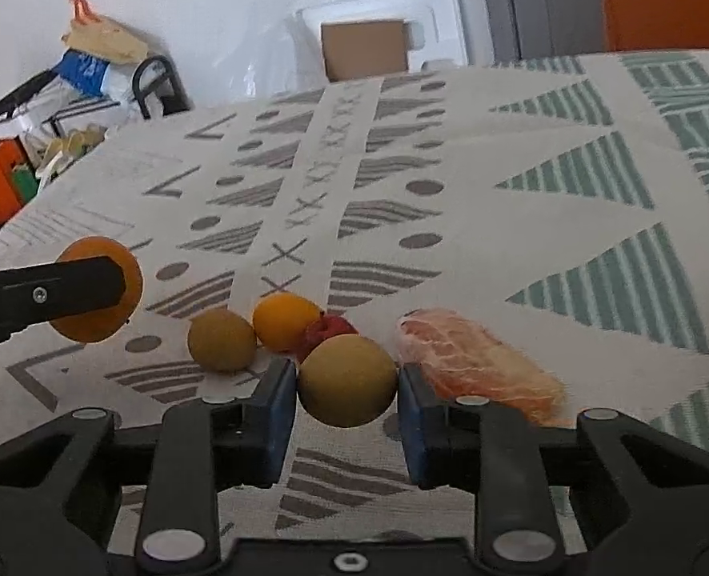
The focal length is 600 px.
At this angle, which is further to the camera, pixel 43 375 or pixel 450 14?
pixel 450 14

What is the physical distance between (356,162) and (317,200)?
41mm

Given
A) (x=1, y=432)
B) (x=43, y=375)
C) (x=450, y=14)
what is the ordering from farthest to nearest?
(x=450, y=14) > (x=43, y=375) > (x=1, y=432)

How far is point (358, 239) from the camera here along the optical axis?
0.275 metres

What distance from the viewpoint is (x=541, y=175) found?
0.930 ft

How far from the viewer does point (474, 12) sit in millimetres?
1468

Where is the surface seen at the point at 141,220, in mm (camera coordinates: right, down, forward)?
(-133, -41, 356)

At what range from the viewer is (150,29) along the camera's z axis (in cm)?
169.5

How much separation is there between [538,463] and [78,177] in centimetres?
46.6

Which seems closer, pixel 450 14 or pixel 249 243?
pixel 249 243

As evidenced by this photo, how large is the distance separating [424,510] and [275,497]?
0.049 meters

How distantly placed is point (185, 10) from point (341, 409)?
1811 mm

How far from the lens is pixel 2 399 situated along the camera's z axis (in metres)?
0.251

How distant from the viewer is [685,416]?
167 mm

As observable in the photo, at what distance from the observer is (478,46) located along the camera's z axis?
1.526 metres

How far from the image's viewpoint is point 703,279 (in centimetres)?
20.5

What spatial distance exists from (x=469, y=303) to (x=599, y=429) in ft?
0.475

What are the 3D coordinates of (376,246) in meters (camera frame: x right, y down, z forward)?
(0.010, -0.019, 0.269)

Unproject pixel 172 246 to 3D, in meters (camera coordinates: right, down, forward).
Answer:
(-0.100, -0.022, 0.319)

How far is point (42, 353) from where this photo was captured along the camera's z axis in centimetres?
27.1

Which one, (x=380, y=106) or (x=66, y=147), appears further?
(x=66, y=147)

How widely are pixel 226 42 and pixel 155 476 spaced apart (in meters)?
1.818

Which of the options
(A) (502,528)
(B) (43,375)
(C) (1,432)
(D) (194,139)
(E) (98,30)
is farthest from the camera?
(E) (98,30)
